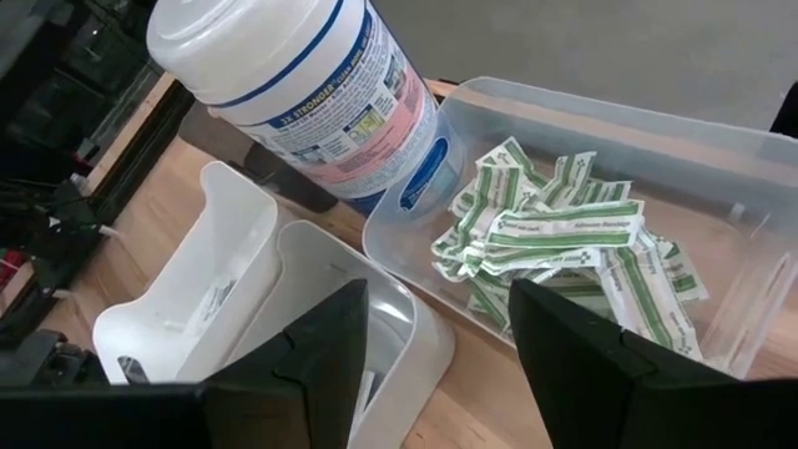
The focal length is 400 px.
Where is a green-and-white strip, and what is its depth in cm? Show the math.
Position in the image: (591, 225)
Edges: (490, 227), (639, 223)
Span in pixels = sqrt((639 - 490)^2 + (227 - 223)^2) = 149 px
Real span: about 8.3 cm
Distance = focal length * real span / span in pixels = 400 * 8.3 / 149 = 22.3 cm
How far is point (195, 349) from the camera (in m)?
0.29
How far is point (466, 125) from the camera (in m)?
0.28
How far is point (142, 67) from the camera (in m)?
3.09
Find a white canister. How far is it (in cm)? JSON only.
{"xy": [294, 66], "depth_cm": 18.7}
